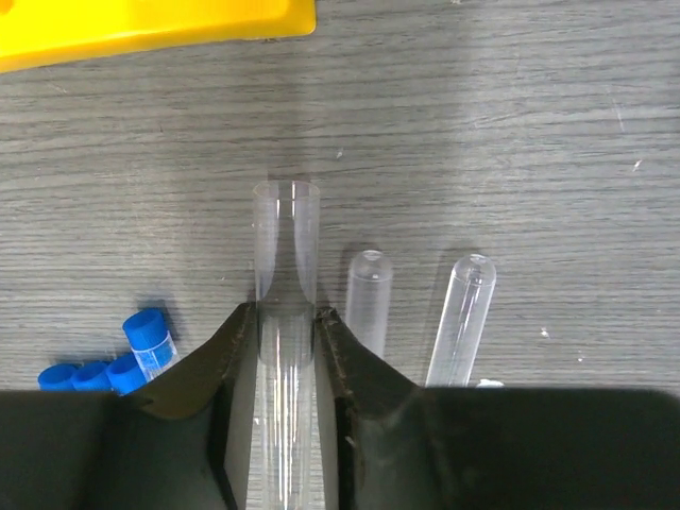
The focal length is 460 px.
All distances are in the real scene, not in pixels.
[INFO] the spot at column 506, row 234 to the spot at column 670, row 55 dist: 57 mm
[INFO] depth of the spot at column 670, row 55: 121 mm
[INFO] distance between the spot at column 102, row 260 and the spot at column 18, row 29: 68 mm
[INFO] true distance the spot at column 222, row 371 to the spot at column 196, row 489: 31 mm
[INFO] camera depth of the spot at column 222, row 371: 89 mm
